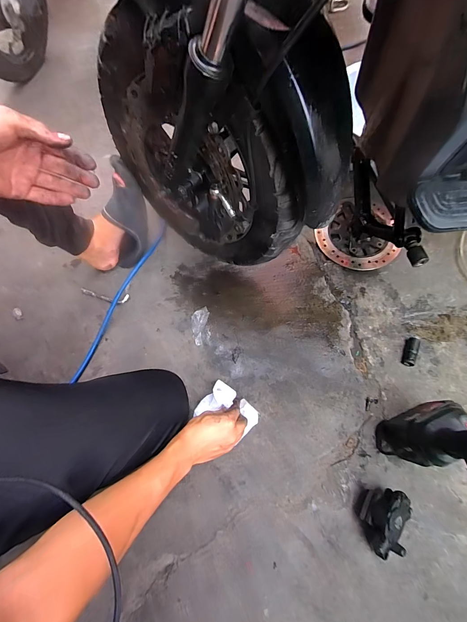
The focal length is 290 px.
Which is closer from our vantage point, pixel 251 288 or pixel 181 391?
pixel 181 391

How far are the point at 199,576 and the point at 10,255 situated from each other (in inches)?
33.11

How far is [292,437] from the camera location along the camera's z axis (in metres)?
0.551

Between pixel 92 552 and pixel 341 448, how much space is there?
441 mm

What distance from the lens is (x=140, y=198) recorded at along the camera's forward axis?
0.617m

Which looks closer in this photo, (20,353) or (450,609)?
(450,609)

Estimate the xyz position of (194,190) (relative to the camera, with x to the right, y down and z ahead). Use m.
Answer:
(-0.061, -0.189, 0.467)

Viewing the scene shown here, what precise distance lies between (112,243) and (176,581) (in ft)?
2.153

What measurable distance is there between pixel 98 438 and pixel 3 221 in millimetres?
726

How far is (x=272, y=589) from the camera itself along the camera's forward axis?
1.478 ft

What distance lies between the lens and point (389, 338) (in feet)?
2.063

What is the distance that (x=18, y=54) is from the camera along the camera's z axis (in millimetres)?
946

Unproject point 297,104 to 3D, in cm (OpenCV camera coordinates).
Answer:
(6.5, -20.6, 29.9)

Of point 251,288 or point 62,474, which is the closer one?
point 62,474

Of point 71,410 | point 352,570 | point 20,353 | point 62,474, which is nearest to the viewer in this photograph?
point 62,474

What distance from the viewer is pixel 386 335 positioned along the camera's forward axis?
632 mm

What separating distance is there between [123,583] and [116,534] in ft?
0.879

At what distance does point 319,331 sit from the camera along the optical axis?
2.077 feet

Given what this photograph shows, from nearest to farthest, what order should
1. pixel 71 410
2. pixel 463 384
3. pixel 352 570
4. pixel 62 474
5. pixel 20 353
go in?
pixel 62 474, pixel 71 410, pixel 352 570, pixel 463 384, pixel 20 353

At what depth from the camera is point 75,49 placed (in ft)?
3.544

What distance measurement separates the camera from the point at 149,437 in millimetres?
446

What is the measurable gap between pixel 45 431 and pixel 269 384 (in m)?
0.395

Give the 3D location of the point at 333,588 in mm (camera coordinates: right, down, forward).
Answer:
(164, 456, 447)
